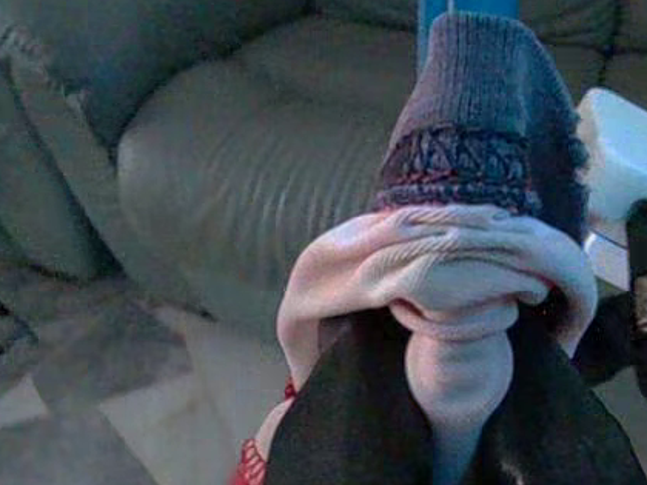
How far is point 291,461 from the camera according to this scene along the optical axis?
0.197 feet

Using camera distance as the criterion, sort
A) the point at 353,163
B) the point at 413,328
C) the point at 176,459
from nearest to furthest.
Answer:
the point at 413,328
the point at 353,163
the point at 176,459

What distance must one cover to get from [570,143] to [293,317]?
0.161 feet

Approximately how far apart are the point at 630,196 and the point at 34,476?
950 millimetres

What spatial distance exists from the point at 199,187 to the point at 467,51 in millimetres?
647

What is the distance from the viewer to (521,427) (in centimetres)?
5.8

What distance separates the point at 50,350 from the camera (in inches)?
40.68

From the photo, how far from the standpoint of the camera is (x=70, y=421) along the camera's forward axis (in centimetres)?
93.4

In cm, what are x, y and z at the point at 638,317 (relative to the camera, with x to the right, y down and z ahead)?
(5.4, 1.3, 10.1)

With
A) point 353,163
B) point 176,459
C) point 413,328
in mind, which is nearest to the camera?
point 413,328

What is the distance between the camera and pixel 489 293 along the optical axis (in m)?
0.062

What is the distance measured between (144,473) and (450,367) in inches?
35.23

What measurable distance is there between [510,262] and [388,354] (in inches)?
0.64

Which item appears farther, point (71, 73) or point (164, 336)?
point (164, 336)

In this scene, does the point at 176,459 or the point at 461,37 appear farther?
the point at 176,459

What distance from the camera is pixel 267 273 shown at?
686 mm

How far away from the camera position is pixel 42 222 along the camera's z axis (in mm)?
949

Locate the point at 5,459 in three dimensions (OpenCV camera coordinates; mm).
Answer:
(-444, 306, 902)

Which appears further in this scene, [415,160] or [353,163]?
[353,163]

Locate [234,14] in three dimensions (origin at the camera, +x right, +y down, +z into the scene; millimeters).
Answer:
(-125, -327, 919)

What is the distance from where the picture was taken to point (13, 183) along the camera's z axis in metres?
0.919

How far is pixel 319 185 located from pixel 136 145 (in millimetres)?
237

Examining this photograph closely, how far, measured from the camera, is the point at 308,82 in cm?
86.3
